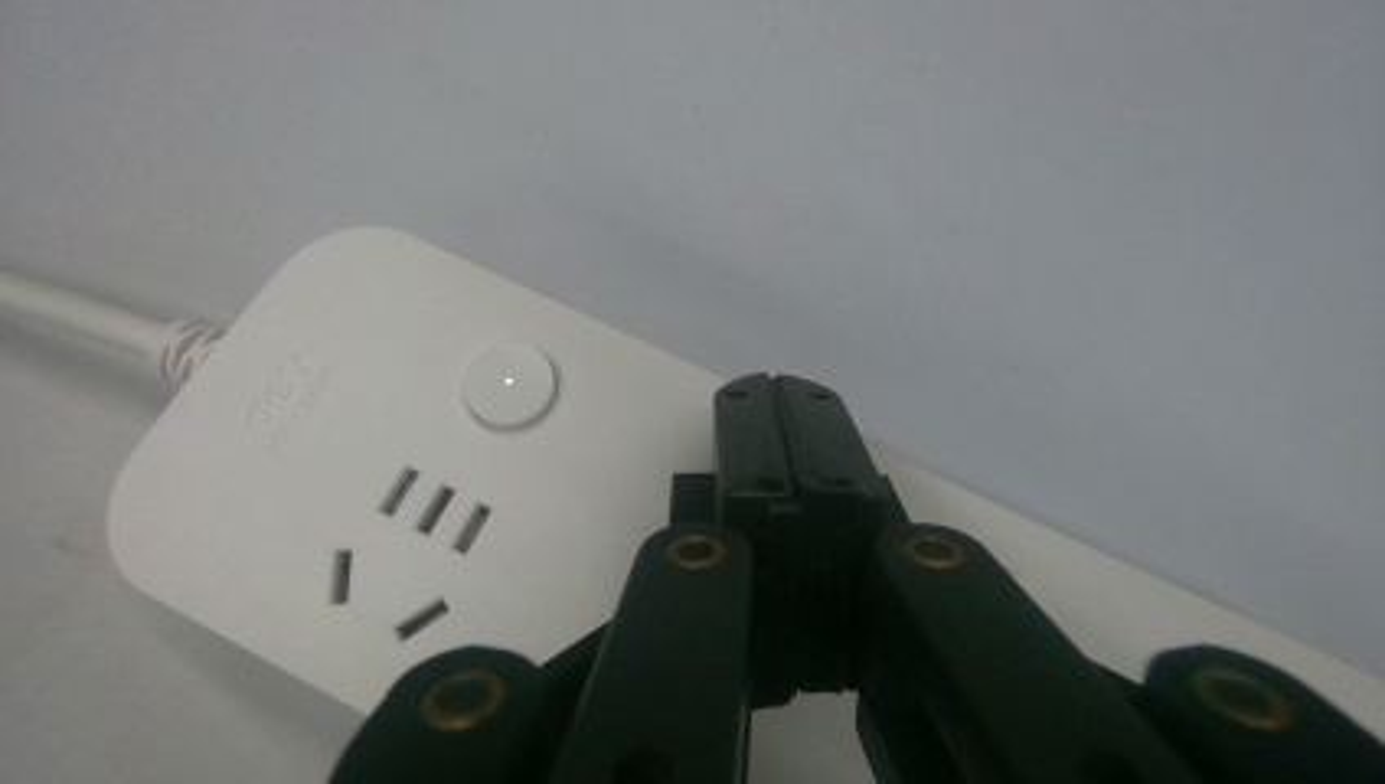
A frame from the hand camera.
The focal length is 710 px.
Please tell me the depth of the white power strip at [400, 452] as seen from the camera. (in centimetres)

~10.8 cm

